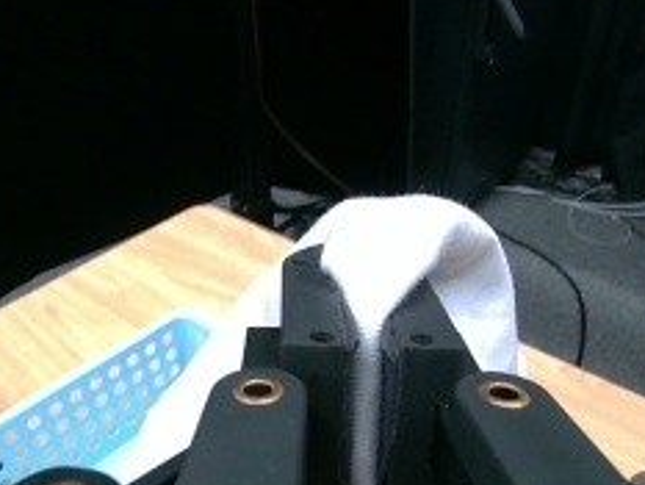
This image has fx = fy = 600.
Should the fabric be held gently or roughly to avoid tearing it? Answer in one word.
Gently

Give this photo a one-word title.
Grasp

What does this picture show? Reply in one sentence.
A black gripper is holding a piece of white cloth over a wooden table, with a light blue basket with holes to the left.

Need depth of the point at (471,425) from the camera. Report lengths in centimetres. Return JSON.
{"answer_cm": 7}

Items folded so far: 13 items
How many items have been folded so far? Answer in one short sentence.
13 items have been folded so far.

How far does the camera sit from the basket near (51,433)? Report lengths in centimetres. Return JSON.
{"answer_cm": 38}

